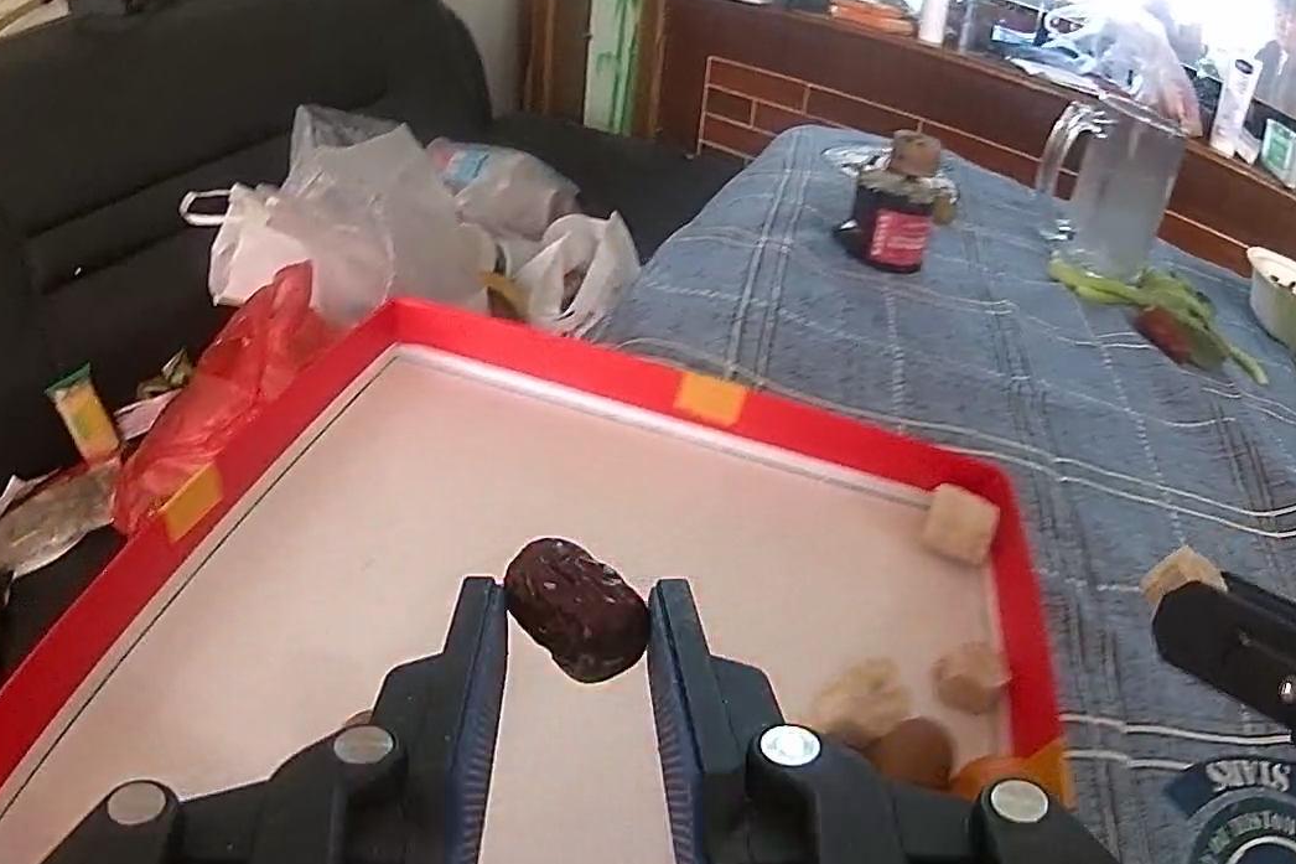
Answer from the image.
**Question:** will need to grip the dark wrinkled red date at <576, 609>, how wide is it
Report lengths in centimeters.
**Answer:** approx. 1.7 centimeters

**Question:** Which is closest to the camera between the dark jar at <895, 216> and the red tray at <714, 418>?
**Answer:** the red tray

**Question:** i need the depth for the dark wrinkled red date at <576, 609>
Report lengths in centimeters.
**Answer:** approx. 11.2 centimeters

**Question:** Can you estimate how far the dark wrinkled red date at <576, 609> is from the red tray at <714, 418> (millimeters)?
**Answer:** approx. 188 millimeters

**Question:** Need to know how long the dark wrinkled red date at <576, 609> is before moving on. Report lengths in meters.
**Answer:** approx. 0.026 meters

